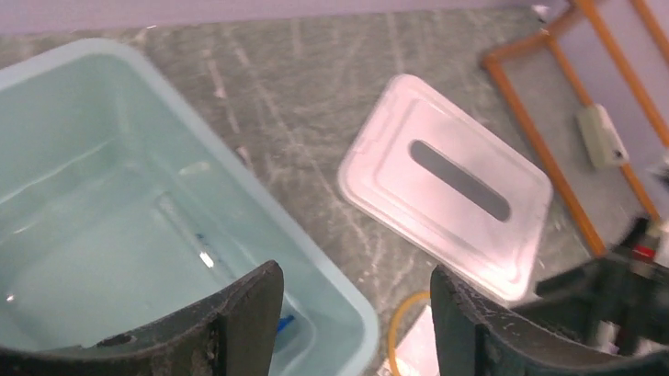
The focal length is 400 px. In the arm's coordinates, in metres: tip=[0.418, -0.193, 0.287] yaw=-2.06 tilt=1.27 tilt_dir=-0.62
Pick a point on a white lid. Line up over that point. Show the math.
White lid: pixel (434, 176)
Going straight down, the gripper lands at: (256, 329)
Gap right in the picture ≈ 0.198 m
Gap up in the picture ≈ 0.197 m
Picture right, in the arm's axes = (cos(yaw), sin(yaw)) = (cos(-2.06), sin(-2.06)) = (-0.470, -0.883)
Picture up, in the arm's axes = (-sin(yaw), cos(yaw)) = (0.883, -0.470)
Move = gap right · picture right + gap up · picture up = 0.198 · (-0.470, -0.883) + 0.197 · (0.883, -0.470) = (0.081, -0.267) m
New position = tip + move = (0.418, -0.193) + (0.081, -0.267) = (0.499, -0.460) m
Length of the move = √(0.081² + (-0.267)²) = 0.279 m
Lined up before moving (within 0.02 m)? 0.279 ≥ 0.02, so no
